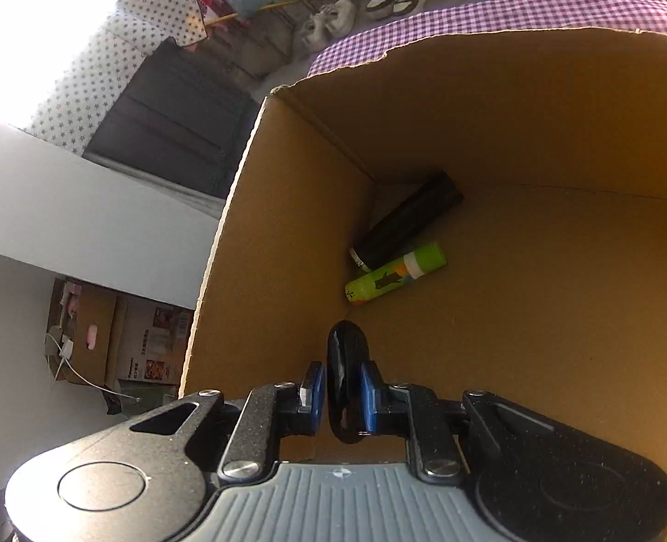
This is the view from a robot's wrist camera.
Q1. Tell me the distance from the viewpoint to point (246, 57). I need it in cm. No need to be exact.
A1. Approximately 134 cm.

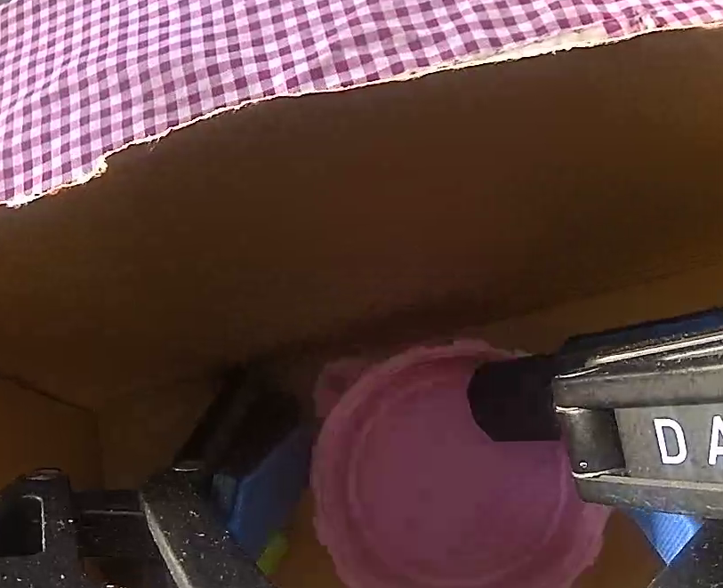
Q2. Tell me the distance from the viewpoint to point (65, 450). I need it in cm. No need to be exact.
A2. Approximately 16 cm.

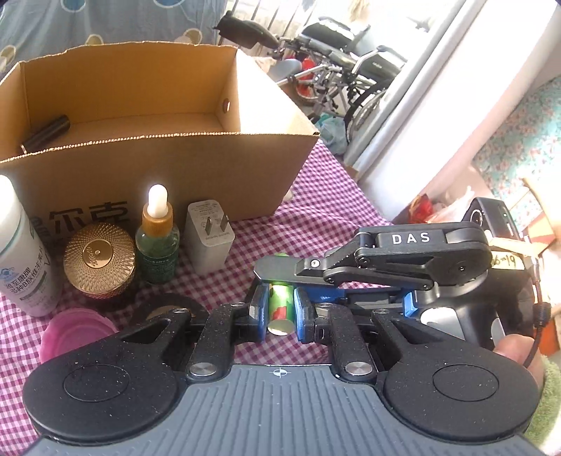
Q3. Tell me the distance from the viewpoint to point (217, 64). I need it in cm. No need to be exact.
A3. Approximately 29 cm.

